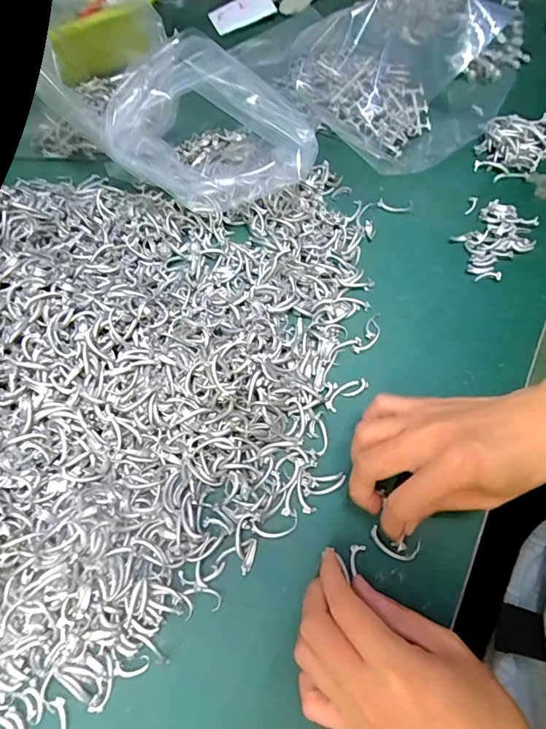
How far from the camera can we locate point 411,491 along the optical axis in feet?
0.81

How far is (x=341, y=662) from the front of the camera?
22.1 cm

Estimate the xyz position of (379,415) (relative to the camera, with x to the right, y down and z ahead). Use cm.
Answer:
(6.7, 3.2, 28.1)

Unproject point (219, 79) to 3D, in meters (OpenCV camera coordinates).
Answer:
(-0.044, -0.231, 0.364)

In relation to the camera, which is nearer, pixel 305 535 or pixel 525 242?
pixel 305 535

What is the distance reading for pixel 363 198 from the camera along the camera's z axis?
1.361 ft

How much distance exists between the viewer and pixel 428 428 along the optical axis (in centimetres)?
25.8

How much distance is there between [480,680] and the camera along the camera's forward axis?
21.5 centimetres

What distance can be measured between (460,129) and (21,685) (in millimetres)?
572

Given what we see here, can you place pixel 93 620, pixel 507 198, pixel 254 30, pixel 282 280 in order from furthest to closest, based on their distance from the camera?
pixel 254 30 → pixel 507 198 → pixel 282 280 → pixel 93 620

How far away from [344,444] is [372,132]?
30.6cm

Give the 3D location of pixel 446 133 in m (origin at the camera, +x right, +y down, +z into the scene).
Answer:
(0.173, -0.231, 0.448)

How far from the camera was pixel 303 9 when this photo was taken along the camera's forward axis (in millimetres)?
540

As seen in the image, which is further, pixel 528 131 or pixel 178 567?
pixel 528 131

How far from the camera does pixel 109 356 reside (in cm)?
32.3

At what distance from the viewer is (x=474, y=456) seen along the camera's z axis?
23.8 cm

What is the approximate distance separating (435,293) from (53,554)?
1.096 ft

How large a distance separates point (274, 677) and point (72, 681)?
11.7cm

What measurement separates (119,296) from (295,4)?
18.13 inches

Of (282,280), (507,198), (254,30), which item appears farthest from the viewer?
(254,30)

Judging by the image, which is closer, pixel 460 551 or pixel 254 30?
pixel 460 551

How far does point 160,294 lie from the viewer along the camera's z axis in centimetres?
36.8

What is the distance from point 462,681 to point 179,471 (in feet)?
0.65
